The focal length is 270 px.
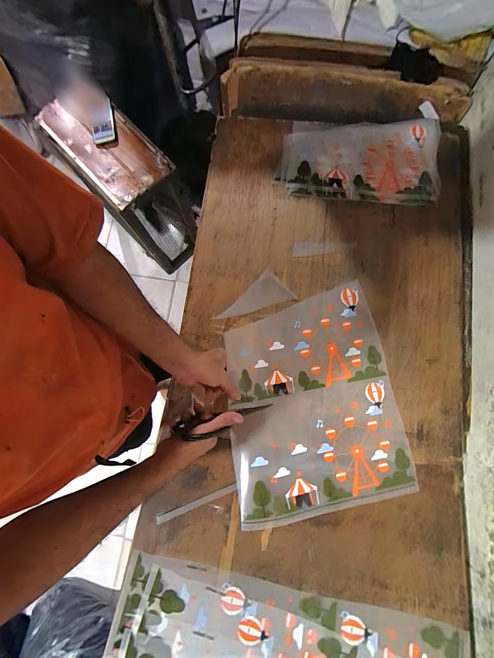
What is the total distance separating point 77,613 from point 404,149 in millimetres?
1929

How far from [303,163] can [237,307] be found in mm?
402

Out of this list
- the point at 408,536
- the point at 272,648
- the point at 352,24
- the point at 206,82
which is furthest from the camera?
the point at 206,82

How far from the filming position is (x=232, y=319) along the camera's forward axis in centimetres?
59.8

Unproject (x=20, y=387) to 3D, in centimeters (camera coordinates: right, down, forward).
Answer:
(-21.9, 5.6, 26.3)

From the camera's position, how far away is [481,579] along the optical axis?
0.498m

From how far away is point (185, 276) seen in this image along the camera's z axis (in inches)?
56.48

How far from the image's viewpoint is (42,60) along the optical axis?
105.2 cm

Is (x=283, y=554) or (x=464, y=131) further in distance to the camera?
(x=464, y=131)

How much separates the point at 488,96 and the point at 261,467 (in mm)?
1016

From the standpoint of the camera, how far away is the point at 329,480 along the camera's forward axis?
1.745 ft

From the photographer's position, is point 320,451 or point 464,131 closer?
point 320,451

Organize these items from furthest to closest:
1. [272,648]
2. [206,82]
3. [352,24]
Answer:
1. [206,82]
2. [352,24]
3. [272,648]

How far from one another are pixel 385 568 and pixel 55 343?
25.64 inches

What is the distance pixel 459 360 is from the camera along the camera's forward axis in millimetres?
586

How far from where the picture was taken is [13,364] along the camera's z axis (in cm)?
25.4

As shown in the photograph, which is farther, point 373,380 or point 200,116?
point 200,116

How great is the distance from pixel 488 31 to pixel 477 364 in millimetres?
743

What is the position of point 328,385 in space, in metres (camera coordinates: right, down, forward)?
(0.172, 0.119, 0.571)

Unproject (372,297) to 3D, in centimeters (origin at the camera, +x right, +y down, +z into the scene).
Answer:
(27.8, -6.9, 60.6)

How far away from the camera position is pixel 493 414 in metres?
0.518

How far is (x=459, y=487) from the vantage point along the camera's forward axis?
0.547 meters

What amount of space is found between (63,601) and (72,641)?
0.539 ft
